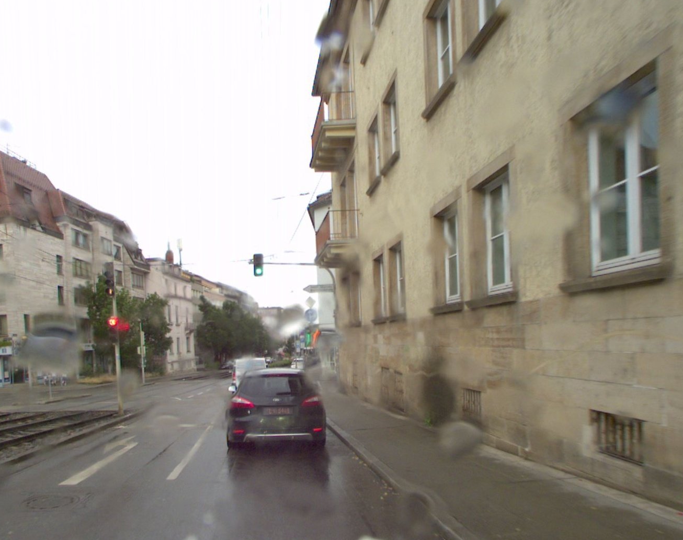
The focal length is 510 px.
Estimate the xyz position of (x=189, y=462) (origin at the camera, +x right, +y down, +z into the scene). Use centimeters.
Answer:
(-236, 290, 720)

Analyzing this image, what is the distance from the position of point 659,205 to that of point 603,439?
2410 mm

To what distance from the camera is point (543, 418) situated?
258 inches

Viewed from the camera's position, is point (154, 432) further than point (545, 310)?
Yes

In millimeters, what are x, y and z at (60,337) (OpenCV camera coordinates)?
(-28734, 6489, 47403)

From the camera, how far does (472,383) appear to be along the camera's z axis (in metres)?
8.65

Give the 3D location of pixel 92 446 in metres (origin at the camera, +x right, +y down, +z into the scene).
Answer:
(-4.93, 3.39, 8.95)

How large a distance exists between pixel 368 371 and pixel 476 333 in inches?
333

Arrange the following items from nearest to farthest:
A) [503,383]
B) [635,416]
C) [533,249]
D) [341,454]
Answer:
1. [635,416]
2. [533,249]
3. [503,383]
4. [341,454]

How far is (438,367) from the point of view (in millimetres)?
10233

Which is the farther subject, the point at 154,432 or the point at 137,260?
the point at 137,260

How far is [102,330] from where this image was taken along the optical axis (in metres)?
47.0

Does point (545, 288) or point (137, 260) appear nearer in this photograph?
point (545, 288)

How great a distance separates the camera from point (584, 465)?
19.0 feet

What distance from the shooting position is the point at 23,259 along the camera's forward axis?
141ft

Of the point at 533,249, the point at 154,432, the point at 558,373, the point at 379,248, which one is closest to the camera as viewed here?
the point at 558,373

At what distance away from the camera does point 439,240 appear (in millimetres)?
10586

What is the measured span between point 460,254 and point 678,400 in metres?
4.84

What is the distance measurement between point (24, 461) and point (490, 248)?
837 cm

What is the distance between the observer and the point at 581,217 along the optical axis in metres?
6.28

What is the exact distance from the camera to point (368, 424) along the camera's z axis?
431 inches

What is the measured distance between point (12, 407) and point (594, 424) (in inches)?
942

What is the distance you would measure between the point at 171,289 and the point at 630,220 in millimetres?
70533
